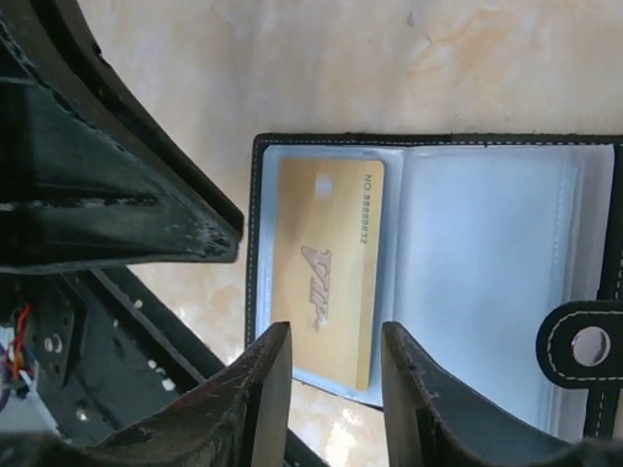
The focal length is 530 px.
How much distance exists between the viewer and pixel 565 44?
0.502 ft

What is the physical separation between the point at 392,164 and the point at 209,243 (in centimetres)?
7.1

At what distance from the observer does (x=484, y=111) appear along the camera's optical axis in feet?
0.561

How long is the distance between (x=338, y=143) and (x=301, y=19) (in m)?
0.059

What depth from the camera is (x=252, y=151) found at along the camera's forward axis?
0.249 meters

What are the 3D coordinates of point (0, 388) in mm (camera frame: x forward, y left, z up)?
(456, 259, -131)

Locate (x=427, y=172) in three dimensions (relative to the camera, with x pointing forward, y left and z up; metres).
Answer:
(0.177, -0.039, 0.020)

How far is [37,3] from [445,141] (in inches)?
5.30

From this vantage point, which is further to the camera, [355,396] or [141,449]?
[355,396]

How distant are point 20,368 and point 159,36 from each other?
296 millimetres

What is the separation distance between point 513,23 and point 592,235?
2.81 inches

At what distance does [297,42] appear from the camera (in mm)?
227

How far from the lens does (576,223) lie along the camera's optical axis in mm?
143

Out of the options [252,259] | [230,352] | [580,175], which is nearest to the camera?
[580,175]

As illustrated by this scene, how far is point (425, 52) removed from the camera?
0.609ft

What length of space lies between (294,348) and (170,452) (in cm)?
15.8

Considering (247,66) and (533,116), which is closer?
(533,116)

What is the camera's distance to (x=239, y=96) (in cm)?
25.4

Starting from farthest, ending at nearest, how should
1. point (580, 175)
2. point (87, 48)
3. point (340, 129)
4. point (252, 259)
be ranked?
point (252, 259) → point (340, 129) → point (87, 48) → point (580, 175)

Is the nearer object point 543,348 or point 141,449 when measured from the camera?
point 141,449

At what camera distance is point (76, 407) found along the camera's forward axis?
0.366 metres

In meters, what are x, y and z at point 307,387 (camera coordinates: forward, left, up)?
(0.230, 0.001, -0.068)

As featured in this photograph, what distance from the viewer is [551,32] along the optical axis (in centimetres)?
15.6
